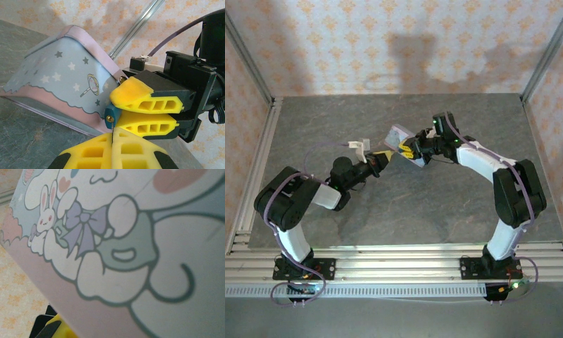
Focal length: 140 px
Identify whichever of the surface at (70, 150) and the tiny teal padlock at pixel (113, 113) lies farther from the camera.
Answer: the tiny teal padlock at pixel (113, 113)
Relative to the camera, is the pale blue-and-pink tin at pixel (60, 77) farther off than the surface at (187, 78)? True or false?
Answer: false
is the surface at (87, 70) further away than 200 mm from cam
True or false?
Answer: false
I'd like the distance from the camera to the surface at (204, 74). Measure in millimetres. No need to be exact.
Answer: roughly 129 mm
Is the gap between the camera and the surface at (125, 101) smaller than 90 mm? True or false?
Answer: false
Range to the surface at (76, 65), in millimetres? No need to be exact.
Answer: roughly 122 mm
